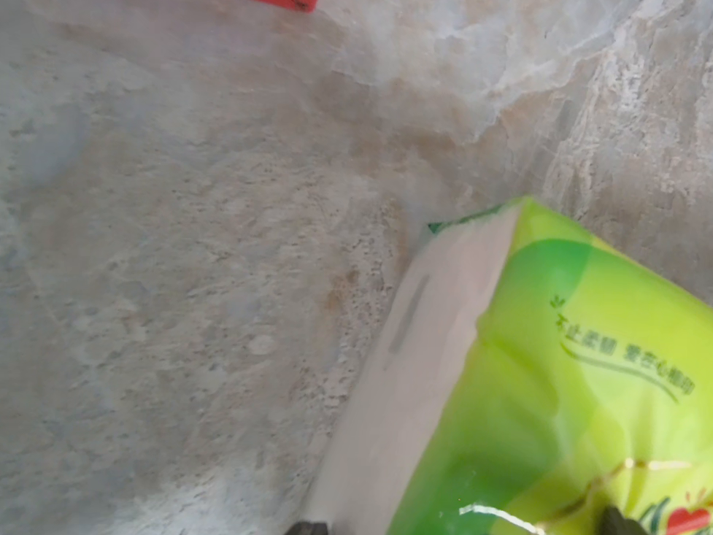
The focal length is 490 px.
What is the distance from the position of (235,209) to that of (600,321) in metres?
0.081

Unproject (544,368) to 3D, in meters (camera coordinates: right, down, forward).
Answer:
(0.031, 0.016, 0.076)

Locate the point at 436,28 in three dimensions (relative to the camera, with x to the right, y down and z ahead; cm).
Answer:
(2.1, -5.7, 12.3)

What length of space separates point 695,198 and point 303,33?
13.2 centimetres

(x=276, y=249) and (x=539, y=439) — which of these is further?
(x=276, y=249)

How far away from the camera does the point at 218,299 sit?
118 millimetres

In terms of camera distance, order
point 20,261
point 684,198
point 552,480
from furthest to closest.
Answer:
point 684,198
point 20,261
point 552,480

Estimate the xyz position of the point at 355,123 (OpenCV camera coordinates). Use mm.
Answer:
(1, -33, 121)

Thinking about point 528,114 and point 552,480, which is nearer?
point 552,480

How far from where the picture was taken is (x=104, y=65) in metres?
0.111

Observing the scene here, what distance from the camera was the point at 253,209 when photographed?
0.118 meters

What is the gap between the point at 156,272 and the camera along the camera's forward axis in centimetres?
11.6

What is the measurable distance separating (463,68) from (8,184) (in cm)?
9.9

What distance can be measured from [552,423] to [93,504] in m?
0.095

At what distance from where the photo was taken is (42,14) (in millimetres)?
108

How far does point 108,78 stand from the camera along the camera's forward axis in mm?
111

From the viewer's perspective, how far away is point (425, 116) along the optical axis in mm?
124

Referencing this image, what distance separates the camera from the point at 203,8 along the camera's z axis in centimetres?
11.3

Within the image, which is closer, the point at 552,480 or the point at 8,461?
the point at 552,480

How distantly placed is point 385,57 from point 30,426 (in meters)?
0.104

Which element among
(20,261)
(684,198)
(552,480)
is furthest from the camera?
(684,198)

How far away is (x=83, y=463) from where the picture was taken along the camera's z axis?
0.116 meters

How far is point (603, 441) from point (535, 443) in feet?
0.043
